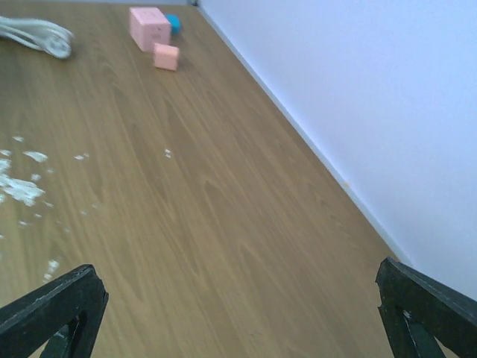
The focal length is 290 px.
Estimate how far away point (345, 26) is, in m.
0.444
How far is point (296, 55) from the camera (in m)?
0.549
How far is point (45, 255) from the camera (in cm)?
32.3
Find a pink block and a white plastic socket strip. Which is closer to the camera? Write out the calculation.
Pink block: pixel (150, 27), depth: about 55.5 cm
White plastic socket strip: pixel (42, 35), depth: about 49.2 cm
Depths: 49.2 < 55.5
Closer: white plastic socket strip
